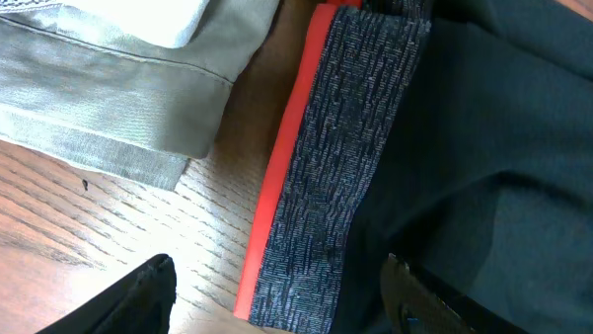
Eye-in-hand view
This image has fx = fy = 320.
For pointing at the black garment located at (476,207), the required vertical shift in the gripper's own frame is down.
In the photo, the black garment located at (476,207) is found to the right of the gripper.
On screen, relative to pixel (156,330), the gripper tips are higher.
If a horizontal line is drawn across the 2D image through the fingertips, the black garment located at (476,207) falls above it.
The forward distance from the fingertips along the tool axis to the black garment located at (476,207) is 3 inches.
